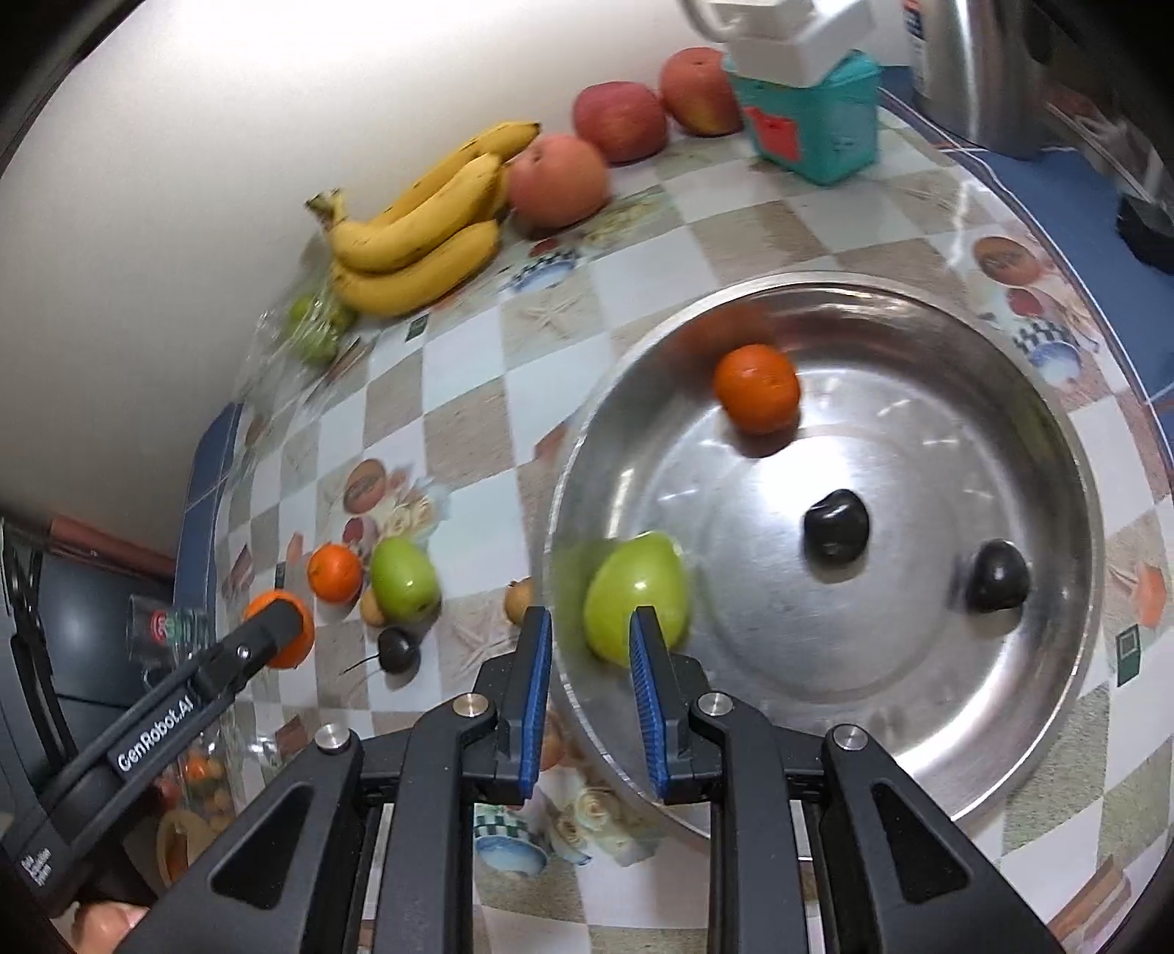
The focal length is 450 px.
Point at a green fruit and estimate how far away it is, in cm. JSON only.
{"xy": [642, 571], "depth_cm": 15.9}
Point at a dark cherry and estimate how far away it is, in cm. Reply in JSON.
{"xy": [837, 521], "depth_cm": 14.1}
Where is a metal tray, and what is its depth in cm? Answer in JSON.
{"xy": [923, 412], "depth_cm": 14.9}
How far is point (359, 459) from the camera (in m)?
0.301
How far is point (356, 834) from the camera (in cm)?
5.2
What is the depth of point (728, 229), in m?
0.215
